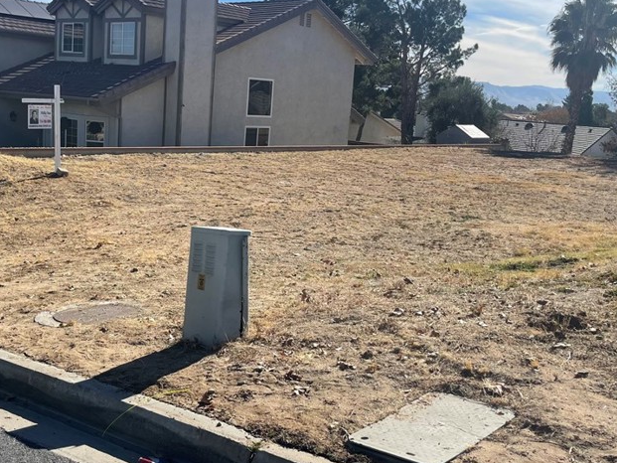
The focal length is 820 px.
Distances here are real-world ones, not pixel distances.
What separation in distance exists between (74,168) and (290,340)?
12083mm

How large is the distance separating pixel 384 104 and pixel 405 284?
47.1m

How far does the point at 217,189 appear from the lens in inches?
657

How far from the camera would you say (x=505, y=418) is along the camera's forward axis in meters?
5.11

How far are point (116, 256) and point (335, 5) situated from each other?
4605 cm

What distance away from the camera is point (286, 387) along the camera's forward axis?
5.68 m

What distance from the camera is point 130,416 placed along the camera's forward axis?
5469mm

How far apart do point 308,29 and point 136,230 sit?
22801mm

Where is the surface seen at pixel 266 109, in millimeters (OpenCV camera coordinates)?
(-1660, -4828, 32560)

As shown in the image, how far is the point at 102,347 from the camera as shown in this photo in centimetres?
672

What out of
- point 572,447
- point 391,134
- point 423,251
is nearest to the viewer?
point 572,447

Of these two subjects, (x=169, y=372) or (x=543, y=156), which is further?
(x=543, y=156)

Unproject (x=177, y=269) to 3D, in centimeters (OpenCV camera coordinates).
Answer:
(-155, 45, 969)

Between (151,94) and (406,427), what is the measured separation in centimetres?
2452

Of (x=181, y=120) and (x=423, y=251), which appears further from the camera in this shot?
(x=181, y=120)

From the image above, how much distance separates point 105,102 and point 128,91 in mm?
918

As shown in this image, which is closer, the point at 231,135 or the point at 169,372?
the point at 169,372

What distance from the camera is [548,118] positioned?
246 ft

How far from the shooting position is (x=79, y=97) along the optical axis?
26163 millimetres

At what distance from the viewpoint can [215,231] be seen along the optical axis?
6614mm

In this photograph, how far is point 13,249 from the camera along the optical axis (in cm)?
1115

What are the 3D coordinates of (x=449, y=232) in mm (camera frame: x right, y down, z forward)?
(2093, 20, 12456)

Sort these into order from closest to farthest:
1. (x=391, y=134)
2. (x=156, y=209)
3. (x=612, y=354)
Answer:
(x=612, y=354), (x=156, y=209), (x=391, y=134)
